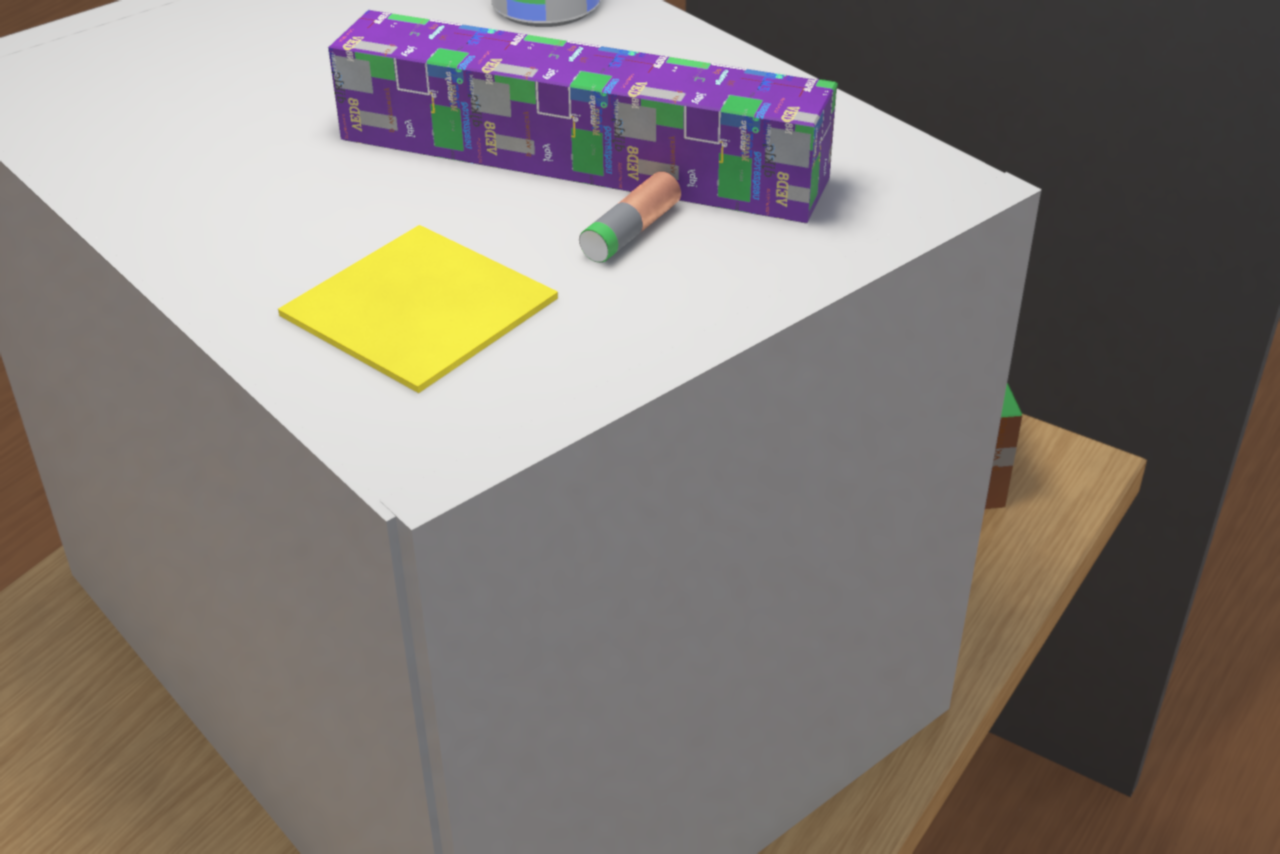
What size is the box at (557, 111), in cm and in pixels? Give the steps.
Physical span ≈ 20.7 cm
Endpoints: (332, 76), (831, 154)
Span in pixels = √((831 − 332)² + (154 − 76)²) = 505 px
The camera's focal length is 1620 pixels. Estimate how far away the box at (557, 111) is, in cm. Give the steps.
Depth = focal length × physical span / span in pixels = 1620 × 20.7 / 505 = 66.4 cm
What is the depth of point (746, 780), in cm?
73.9
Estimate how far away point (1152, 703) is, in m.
1.51
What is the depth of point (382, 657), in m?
0.56
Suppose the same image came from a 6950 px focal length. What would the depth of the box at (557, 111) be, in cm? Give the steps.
Depth = focal length × physical span / span in pixels = 6950 × 20.7 / 505 = 284.9 cm
